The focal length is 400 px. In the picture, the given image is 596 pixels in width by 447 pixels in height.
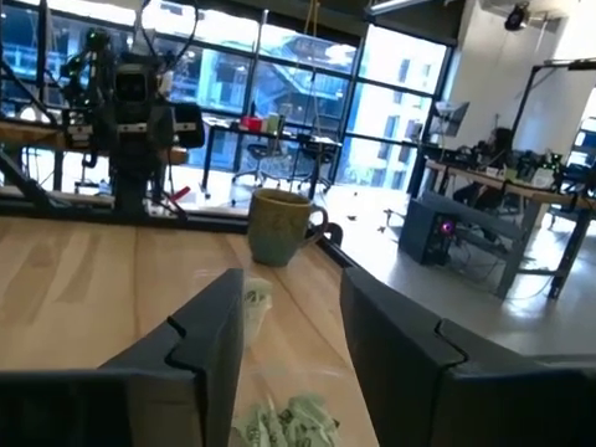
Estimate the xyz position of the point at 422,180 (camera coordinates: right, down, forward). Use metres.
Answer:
(1.483, -0.514, 5.010)

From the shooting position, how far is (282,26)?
4.523 meters

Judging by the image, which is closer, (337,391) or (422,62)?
(337,391)

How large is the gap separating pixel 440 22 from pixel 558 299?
337.6 centimetres

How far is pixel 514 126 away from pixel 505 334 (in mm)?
2571

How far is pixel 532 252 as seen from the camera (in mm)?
3630

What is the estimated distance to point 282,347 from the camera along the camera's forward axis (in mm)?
450

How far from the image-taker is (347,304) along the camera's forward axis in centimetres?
10.7

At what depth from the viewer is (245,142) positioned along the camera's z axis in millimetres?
4564

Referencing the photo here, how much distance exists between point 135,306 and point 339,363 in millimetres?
241

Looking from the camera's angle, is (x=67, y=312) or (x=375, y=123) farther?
(x=375, y=123)

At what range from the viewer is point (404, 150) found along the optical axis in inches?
205.28

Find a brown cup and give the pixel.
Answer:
[281, 226]

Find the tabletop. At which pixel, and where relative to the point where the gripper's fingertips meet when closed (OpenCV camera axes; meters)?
(19, 273), offset (-0.345, 0.044, 0.360)

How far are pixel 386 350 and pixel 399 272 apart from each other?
3.391 meters

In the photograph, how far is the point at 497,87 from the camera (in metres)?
4.812

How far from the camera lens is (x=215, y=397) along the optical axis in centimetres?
6.6

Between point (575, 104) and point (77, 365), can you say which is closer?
point (77, 365)

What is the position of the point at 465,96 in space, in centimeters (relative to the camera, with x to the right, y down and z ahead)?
(191.4, -146.9, 483.5)
